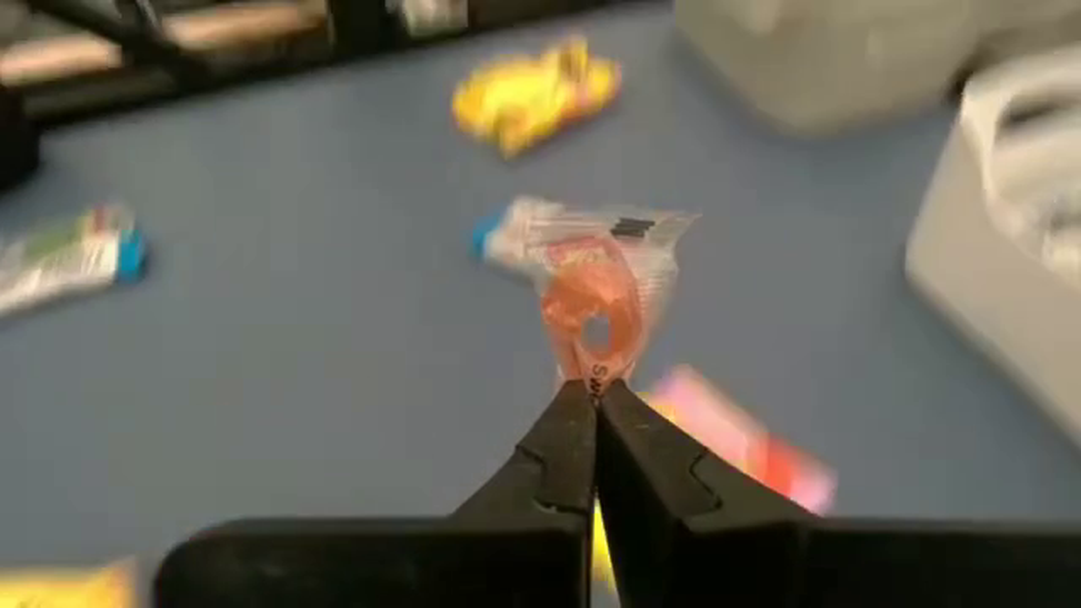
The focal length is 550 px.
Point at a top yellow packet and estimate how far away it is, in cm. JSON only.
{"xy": [524, 95], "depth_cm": 36.2}
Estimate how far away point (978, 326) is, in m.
0.227
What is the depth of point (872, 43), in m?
0.290
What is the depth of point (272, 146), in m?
0.382
